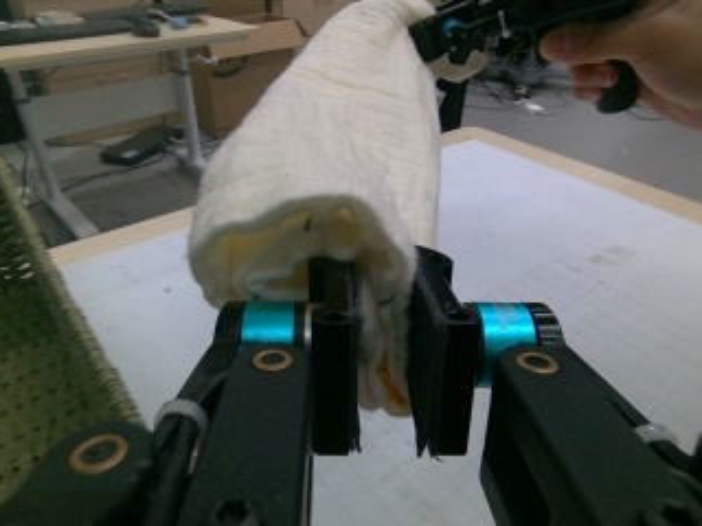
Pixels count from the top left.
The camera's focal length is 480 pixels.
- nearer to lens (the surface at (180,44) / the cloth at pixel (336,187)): The cloth at pixel (336,187).
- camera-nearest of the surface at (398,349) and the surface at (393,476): The surface at (398,349).
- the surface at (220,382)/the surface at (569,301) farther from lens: The surface at (569,301).
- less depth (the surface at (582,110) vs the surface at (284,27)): The surface at (284,27).
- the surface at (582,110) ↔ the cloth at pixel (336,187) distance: 3.436 m.
